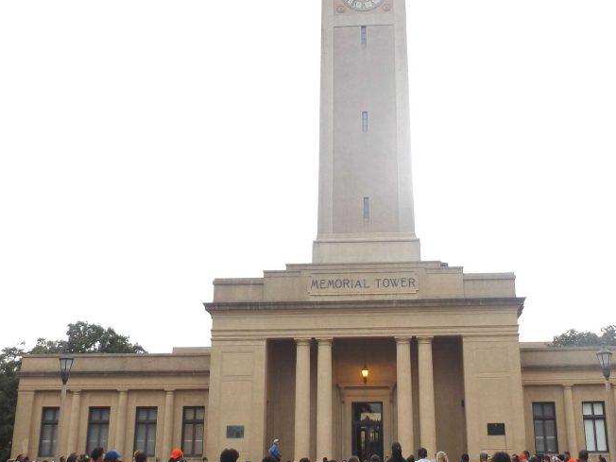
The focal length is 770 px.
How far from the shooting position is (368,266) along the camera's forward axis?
114ft

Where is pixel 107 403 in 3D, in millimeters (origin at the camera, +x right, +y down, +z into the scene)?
(-9622, 8300, 38271)

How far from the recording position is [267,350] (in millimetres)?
34744

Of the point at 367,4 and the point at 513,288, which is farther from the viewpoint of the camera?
the point at 367,4

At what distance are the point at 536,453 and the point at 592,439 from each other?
3091 mm

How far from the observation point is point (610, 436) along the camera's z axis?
830 inches

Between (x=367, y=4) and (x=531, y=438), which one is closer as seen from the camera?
(x=531, y=438)

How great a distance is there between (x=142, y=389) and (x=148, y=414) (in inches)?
48.1

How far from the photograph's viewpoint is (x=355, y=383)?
36170 mm

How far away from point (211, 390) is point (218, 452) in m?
2.59

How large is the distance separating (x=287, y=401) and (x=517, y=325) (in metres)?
10.8

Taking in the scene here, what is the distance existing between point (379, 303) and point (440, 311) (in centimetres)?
269

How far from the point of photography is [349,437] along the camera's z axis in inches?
1401

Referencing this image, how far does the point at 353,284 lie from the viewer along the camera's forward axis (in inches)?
1355

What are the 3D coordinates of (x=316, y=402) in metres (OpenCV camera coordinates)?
(0.40, 7.62, 34.73)

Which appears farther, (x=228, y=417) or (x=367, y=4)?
(x=367, y=4)

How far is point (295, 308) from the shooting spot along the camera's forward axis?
34119mm

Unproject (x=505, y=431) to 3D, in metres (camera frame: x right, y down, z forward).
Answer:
(8.14, 8.20, 31.68)

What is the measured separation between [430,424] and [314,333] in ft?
20.5

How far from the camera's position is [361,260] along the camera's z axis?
3633cm

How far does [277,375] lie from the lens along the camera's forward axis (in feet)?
117
